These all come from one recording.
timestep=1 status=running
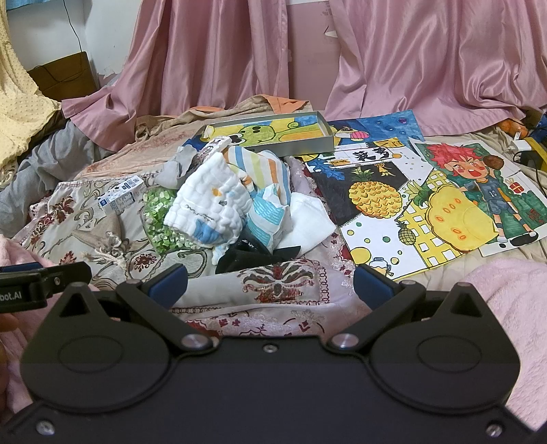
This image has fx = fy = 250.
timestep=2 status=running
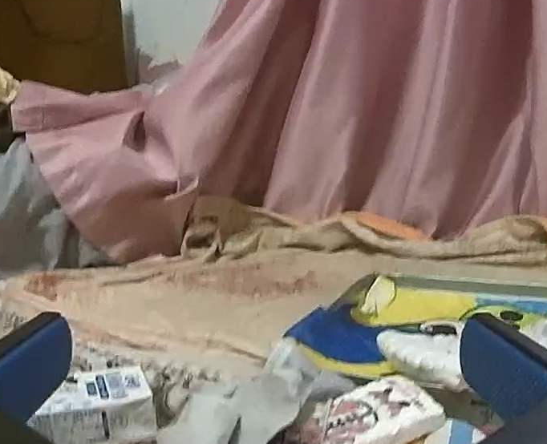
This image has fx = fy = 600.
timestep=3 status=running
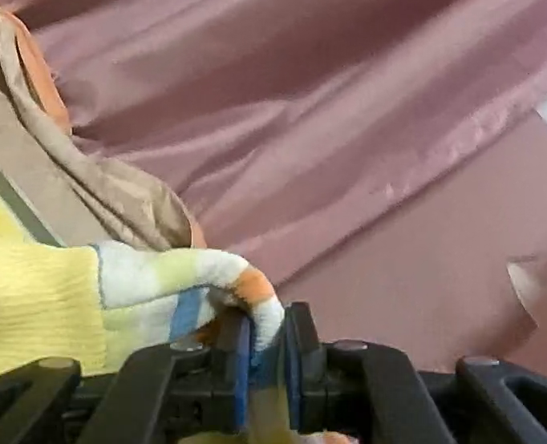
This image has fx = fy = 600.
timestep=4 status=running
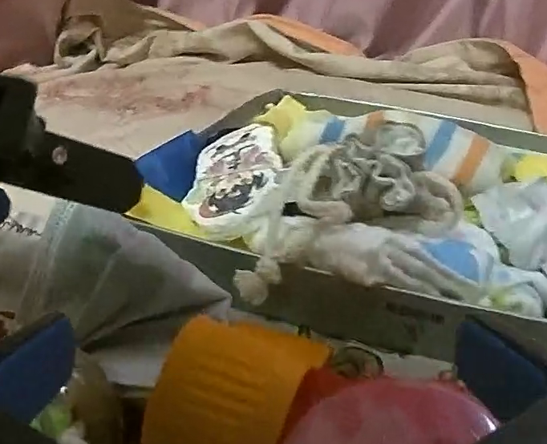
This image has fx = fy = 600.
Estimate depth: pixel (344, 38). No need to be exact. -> 59 cm.
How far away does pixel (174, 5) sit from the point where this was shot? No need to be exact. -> 61 cm.
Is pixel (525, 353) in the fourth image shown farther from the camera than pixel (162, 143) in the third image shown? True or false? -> False.
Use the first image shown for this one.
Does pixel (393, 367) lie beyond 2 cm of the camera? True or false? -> True.
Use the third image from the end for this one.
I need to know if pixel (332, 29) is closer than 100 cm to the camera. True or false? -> True.
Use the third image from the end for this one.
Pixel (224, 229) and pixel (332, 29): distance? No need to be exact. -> 30 cm.
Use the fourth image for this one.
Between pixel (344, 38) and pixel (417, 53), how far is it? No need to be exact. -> 8 cm.
